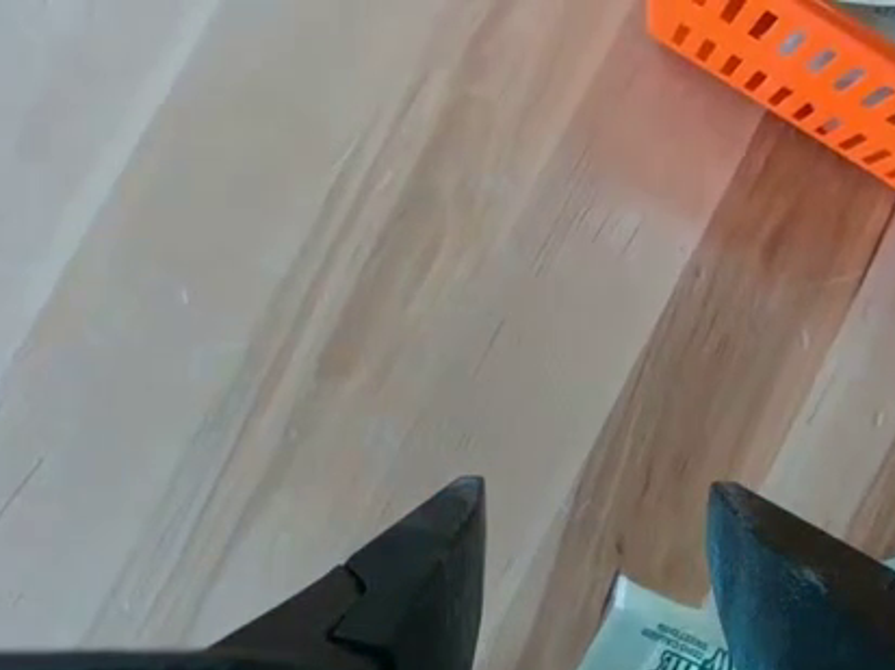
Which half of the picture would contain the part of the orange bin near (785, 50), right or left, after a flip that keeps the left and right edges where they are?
Right.

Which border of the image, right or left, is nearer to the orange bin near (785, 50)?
Right.

